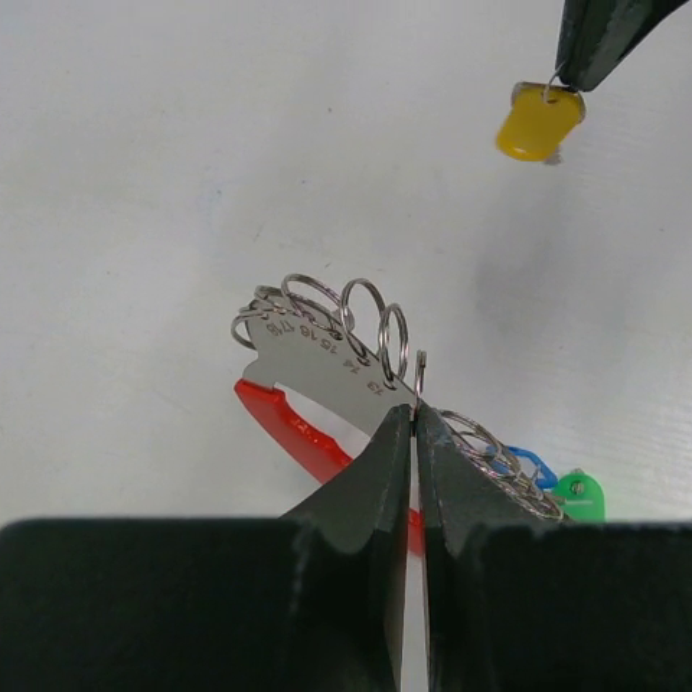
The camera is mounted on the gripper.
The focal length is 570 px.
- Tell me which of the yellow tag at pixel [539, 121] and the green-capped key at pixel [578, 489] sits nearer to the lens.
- the yellow tag
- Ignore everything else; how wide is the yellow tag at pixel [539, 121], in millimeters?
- roughly 21 mm
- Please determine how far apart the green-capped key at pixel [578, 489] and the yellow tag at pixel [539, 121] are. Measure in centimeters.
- roughly 14.1 cm
